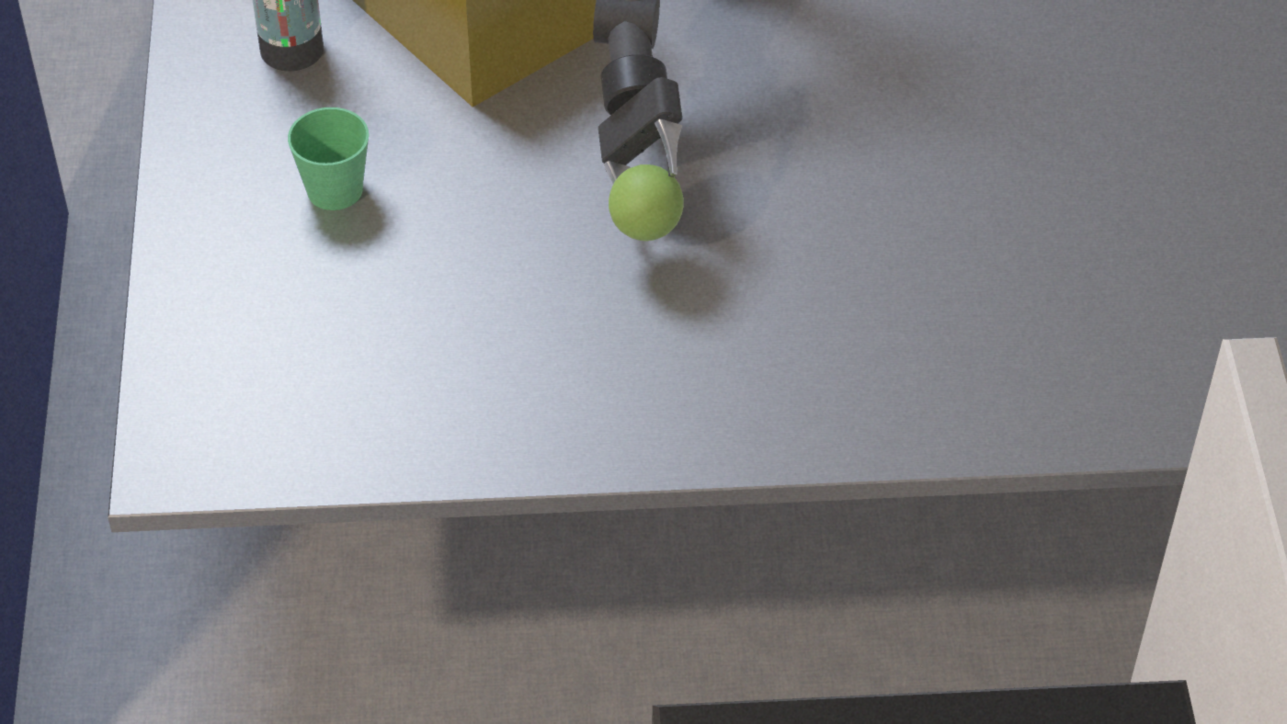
<question>Determine the distance from the cup at (330, 155) to the surface at (583, 41). Report lengths in feet. Digits only.</question>
<answer>1.2</answer>
<question>What depth does the camera see the surface at (659, 213) at? Report lengths in feet. Digits only.</question>
<answer>9.3</answer>
<question>Work out how far the cup at (330, 155) is from the camera's viewpoint. Report lengths in feet. Digits only.</question>
<answer>9.9</answer>
<question>depth of the surface at (583, 41)
Report lengths in feet. Digits only.</question>
<answer>10.4</answer>
